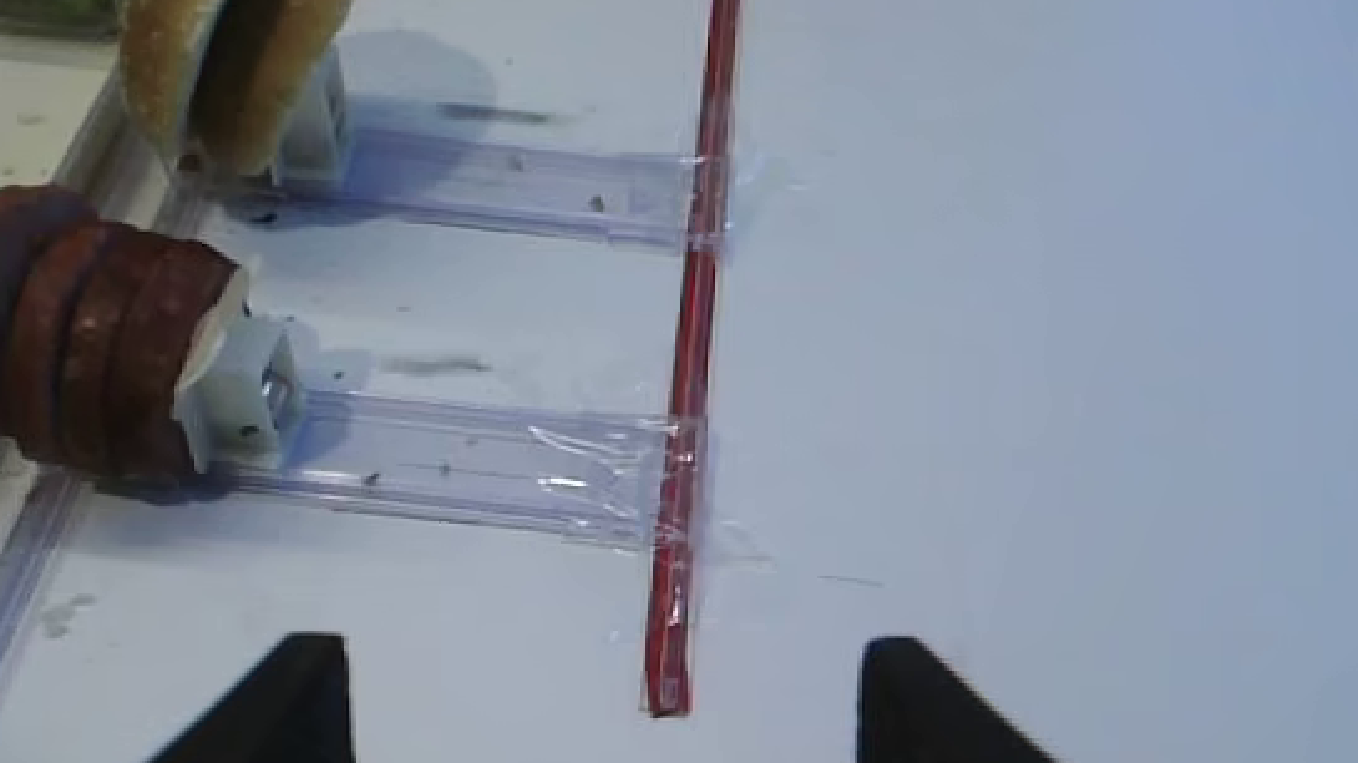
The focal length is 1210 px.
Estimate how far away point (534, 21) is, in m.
0.46
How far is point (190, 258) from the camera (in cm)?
31.0
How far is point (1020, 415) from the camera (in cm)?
35.9
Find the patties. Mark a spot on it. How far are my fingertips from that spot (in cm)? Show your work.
Where the fingertips would meet: pixel (605, 730), depth: about 11.9 cm
Patties: pixel (66, 332), depth: about 29.1 cm
Ahead = object depth - fingertip depth = 29.1 - 11.9 = 17.2 cm
Right of the fingertips: about -12.9 cm
Down from the fingertips: about -4.7 cm
Straight-line distance = sqrt(ahead^2 + right^2 + down^2) = sqrt(17.2^2 + (-12.9)^2 + (-4.7)^2) = 22.0 cm
